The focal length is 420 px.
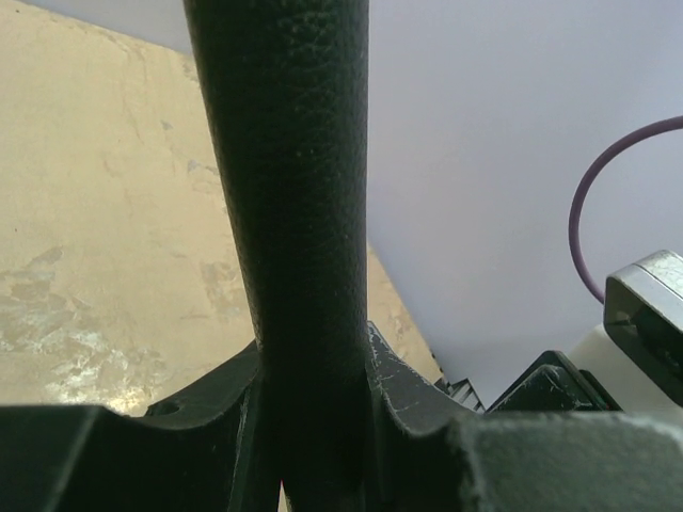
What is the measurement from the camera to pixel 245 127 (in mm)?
74

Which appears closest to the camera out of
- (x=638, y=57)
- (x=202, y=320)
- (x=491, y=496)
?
(x=491, y=496)

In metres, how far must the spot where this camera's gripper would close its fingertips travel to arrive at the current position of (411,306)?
0.715

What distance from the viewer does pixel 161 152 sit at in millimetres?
558

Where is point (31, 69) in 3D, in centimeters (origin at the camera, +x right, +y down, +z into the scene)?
(-37.1, -22.2, 48.2)

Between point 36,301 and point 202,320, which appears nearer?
point 36,301

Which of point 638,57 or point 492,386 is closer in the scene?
point 638,57

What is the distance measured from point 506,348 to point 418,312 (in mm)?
178

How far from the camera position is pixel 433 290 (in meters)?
0.817

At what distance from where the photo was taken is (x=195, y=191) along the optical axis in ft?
1.860

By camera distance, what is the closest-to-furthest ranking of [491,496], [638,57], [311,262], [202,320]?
[491,496] < [311,262] < [202,320] < [638,57]

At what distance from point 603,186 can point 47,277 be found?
0.726 meters

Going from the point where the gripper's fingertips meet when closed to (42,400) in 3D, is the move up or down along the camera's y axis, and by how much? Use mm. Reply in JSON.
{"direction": "down", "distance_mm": 89}

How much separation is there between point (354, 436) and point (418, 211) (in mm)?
725

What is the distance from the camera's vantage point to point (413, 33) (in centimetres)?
77.6

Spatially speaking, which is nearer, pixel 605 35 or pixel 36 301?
pixel 36 301

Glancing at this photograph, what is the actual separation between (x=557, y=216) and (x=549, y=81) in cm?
21.4

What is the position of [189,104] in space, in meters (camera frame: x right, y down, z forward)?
(-0.251, -0.245, 0.652)

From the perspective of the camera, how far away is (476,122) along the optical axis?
730 millimetres

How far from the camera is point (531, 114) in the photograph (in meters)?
0.676

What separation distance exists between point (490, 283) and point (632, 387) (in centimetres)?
60.9

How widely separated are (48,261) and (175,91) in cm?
37.0

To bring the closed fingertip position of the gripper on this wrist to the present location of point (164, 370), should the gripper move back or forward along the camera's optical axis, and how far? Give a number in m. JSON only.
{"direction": "forward", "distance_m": 0.263}

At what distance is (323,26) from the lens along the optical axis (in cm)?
6.7

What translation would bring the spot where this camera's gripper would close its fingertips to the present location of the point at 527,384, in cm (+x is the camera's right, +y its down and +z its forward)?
(8.2, 2.7, 2.1)

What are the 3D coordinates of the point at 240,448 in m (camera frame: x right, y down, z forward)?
(-0.018, 0.031, 0.068)

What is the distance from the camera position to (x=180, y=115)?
0.624 m
